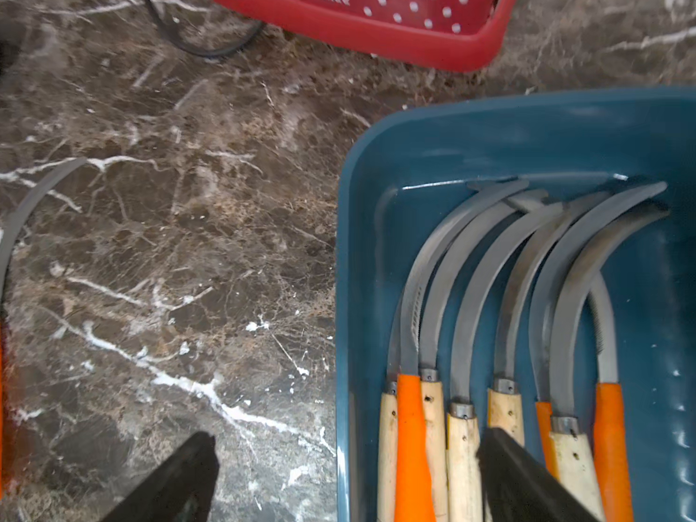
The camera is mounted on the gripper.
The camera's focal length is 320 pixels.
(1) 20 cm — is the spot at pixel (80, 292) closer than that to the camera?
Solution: no
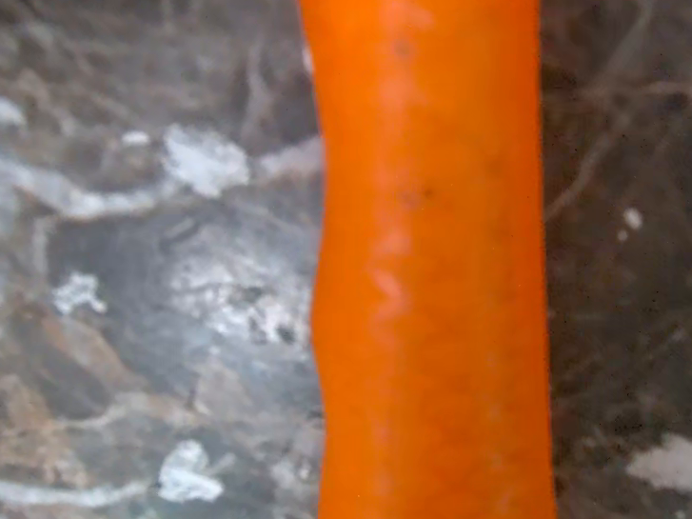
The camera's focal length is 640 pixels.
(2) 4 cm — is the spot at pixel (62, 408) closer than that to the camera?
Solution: no
